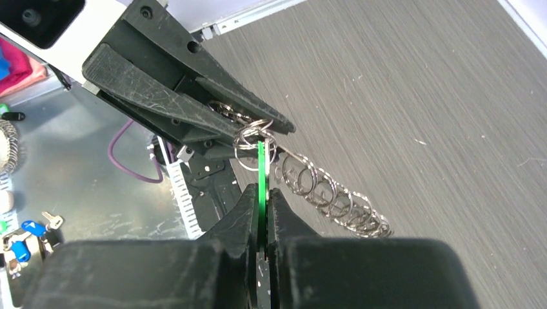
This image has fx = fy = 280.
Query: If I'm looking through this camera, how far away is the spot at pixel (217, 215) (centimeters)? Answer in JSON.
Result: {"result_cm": 55}
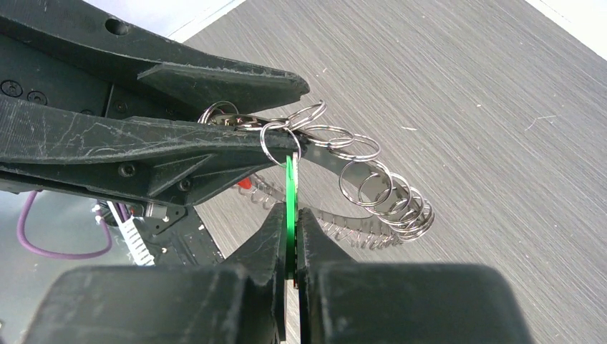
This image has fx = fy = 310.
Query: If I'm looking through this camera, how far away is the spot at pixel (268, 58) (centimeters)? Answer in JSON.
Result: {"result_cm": 60}
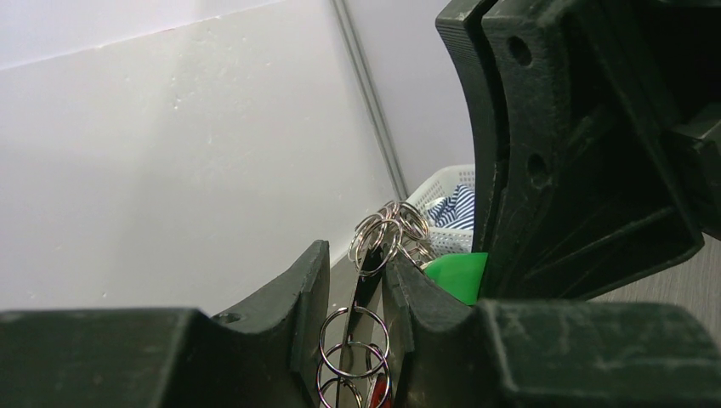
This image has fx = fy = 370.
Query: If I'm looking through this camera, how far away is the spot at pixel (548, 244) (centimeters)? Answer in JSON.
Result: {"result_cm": 12}
